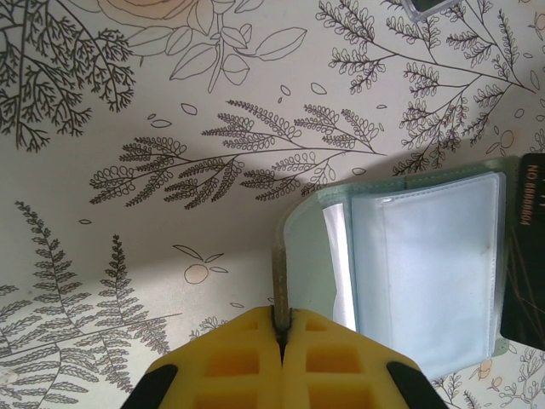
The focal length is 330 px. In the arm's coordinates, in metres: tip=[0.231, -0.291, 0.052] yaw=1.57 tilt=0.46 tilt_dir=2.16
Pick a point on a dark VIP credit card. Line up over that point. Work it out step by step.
Dark VIP credit card: at (523, 319)
Spot straight below the gripper: (243, 276)
Offset right in the picture ≈ 0.117 m
Offset up in the picture ≈ -0.029 m
Picture right, in the arm's axes = (cos(yaw), sin(yaw)) = (cos(1.57), sin(1.57)) = (0.001, 1.000)
Picture up, in the arm's axes = (-sin(yaw), cos(yaw)) = (-1.000, 0.001)
Move = offset right × picture right + offset up × picture up = 0.117 × (0.001, 1.000) + (-0.029) × (-1.000, 0.001) = (0.029, 0.117) m
Target = tip + move = (0.231, -0.291) + (0.029, 0.117) = (0.260, -0.174) m
Distance to move = √(0.029² + 0.117²) = 0.121 m
Lined up before moving (within 0.02 m)? 0.121 ≥ 0.02, so no
